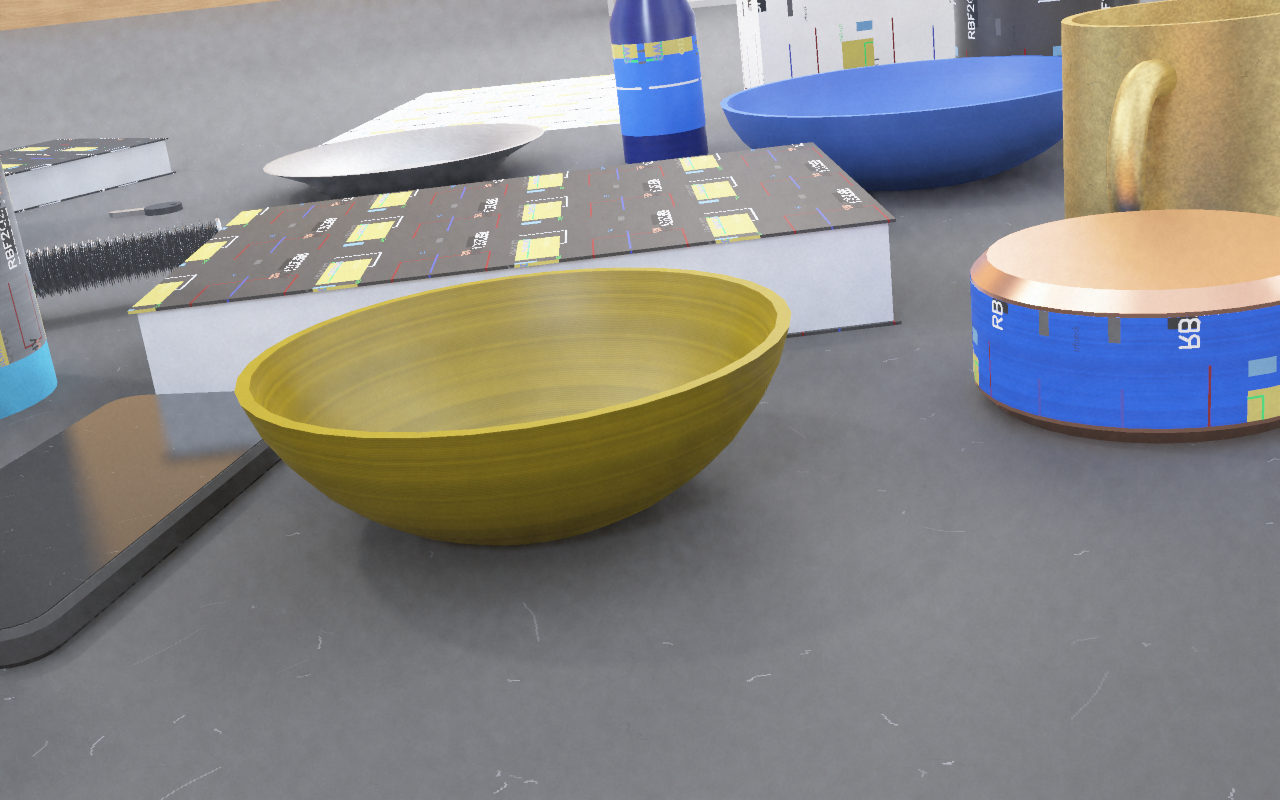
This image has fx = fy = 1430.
Compare the point at (x=447, y=75) with the point at (x=662, y=686): which one is closer to the camera?
A. the point at (x=447, y=75)
B. the point at (x=662, y=686)
B.

Give the 3D distance separating the bolt at (x=114, y=259) and the bowl at (x=912, y=135).
A. 0.311 m
B. 0.519 m
A.

Work out whether the mug at (x=1191, y=112) or the bolt at (x=114, y=259) is the more distant one.
A. the bolt
B. the mug
A.

Depth of the bowl at (x=912, y=135) from the viewer?
A. 1.022 m
B. 0.552 m
B.

Please tell me the depth of the plate at (x=405, y=156) as seen from the camera.
A. 2.353 m
B. 0.814 m
C. 1.384 m
B.

